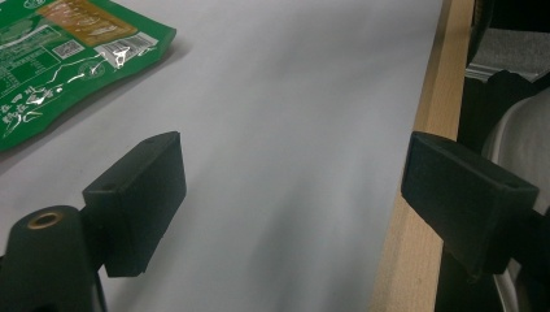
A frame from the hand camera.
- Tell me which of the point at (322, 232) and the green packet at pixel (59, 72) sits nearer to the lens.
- The point at (322, 232), it seems.
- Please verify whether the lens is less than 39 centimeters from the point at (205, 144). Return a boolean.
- True
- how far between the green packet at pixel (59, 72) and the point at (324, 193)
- It's about 21 centimeters.
